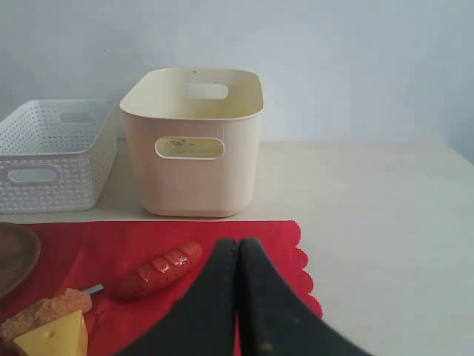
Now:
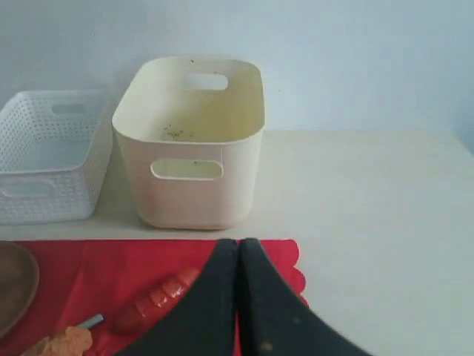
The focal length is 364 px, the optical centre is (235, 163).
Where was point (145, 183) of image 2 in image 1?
[149, 164]
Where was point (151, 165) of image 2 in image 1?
[155, 144]
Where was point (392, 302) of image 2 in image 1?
[395, 276]
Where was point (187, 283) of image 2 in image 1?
[189, 254]
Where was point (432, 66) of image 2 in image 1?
[417, 77]
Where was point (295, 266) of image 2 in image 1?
[297, 246]
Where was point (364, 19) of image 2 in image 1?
[352, 33]
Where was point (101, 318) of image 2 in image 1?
[102, 287]
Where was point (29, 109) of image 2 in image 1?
[38, 117]
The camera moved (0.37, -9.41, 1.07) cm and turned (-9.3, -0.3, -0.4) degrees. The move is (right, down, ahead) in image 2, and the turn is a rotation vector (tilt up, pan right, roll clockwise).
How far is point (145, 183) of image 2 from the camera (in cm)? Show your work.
Match in image 1: (149, 164)
Lens distortion: small
With the camera's turn undone = (149, 164) rotated by (9.3, 0.3, 0.4) degrees = (150, 104)
Disparity in y = 104 - 183 = -79 px
Pixels from centre = 104 - 163 = -59 px
Depth = (focal length · move down - pixels from centre · move ahead) / disparity = (364 · (-9.41) - (-59) · 1.07) / (-79) = (-3425.24 - (-63.13)) / (-79) = -3362.11 / (-79) = 42.6 cm
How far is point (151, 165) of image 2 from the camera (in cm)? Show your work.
Match in image 1: (155, 144)
Lens distortion: small
With the camera's turn undone = (155, 144) rotated by (9.3, 0.3, 0.4) degrees = (156, 83)
Disparity in y = 83 - 165 = -82 px
Pixels from centre = 83 - 163 = -80 px
Depth = (focal length · move down - pixels from centre · move ahead) / disparity = (364 · (-9.41) - (-80) · 1.07) / (-82) = (-3425.24 - (-85.6)) / (-82) = -3339.64 / (-82) = 40.7 cm
